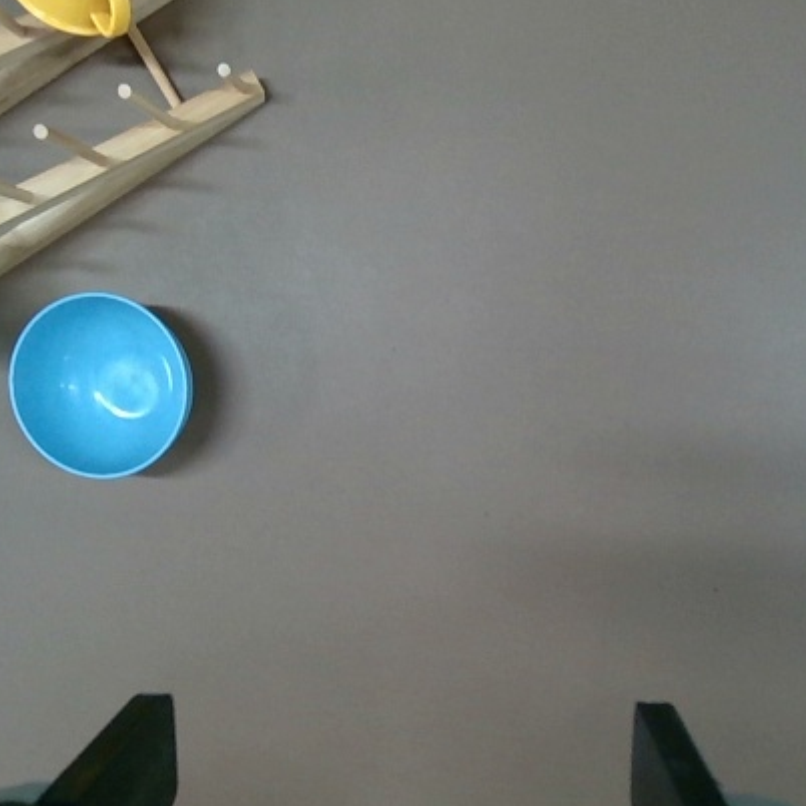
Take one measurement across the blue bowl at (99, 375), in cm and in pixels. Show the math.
Physical size: about 13.6 cm
Edge pixels: (101, 293), (101, 478)
Apparent size = 478 - 293 = 185 px
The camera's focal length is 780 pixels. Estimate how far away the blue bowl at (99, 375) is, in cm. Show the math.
Depth = focal length * physical size / apparent size = 780 * 13.6 / 185 = 57.3 cm
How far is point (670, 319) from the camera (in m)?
0.593
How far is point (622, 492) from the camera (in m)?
0.608
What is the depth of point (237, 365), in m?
0.612
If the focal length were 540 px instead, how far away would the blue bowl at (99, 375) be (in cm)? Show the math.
Depth = focal length * physical size / apparent size = 540 * 13.6 / 185 = 39.7 cm
